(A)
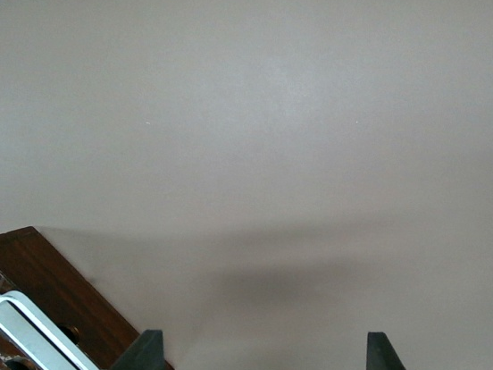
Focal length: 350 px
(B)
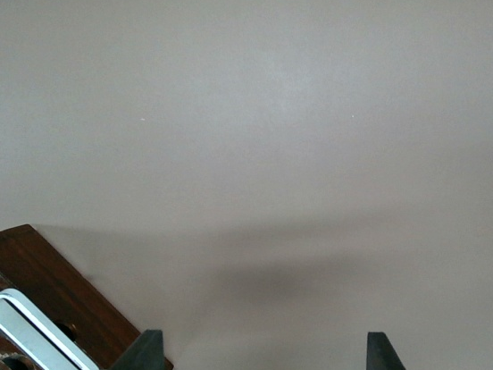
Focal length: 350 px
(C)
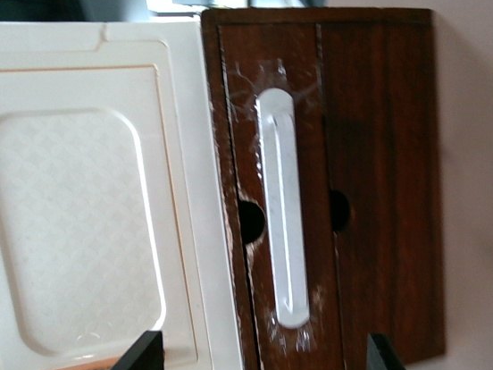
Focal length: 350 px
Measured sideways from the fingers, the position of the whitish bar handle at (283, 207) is 1 centimetre right.
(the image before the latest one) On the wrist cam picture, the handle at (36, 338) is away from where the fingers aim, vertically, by 16 centimetres down.
